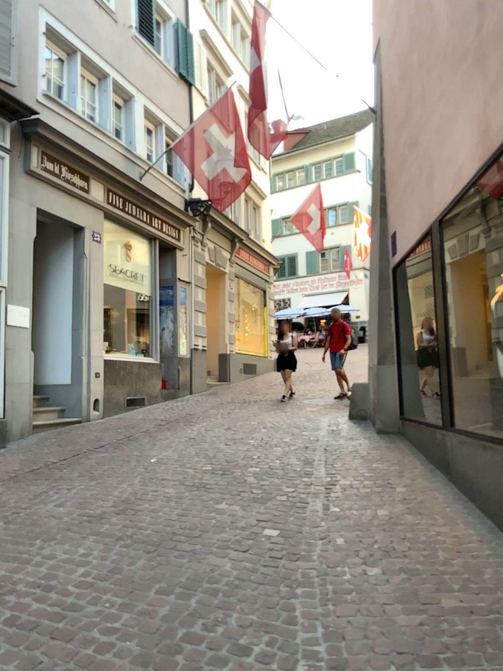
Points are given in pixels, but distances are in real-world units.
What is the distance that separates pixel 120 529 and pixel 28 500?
0.98 meters

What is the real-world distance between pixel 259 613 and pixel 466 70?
12.2 feet

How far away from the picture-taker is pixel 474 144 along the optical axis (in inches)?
155

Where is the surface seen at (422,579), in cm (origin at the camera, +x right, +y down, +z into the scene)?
(90, 132, 291)

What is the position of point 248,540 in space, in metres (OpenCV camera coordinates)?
(-0.01, 1.32, 3.46)

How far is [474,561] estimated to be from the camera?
3102 mm

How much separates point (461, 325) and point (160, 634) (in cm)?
344

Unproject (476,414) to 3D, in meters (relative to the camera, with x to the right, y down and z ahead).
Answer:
(1.78, 0.68, 4.37)

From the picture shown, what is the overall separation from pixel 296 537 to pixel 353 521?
1.58ft

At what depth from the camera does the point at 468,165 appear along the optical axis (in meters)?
3.98

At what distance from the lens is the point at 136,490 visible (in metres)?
4.43

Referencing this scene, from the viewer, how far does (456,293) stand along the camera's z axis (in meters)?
4.71

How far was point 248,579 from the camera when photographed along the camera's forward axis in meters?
2.93

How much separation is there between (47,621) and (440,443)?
3502 mm

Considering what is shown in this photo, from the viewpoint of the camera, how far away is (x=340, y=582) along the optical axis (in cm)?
290

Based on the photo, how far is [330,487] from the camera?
14.9 feet

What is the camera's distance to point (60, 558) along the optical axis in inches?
123
